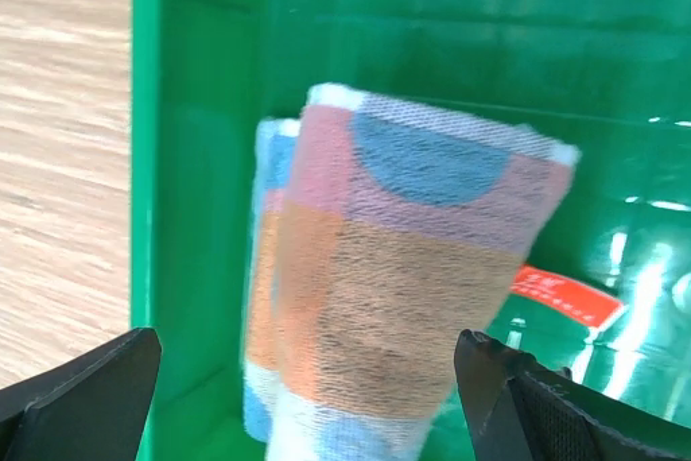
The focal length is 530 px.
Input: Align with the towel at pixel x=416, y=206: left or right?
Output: Right
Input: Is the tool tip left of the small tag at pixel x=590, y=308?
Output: Yes
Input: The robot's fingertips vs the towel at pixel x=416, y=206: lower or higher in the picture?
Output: Lower
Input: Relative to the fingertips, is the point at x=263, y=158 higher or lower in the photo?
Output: Higher
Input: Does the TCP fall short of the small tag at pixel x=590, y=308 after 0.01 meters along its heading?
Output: Yes
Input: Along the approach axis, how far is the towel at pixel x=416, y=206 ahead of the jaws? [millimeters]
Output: 27 millimeters
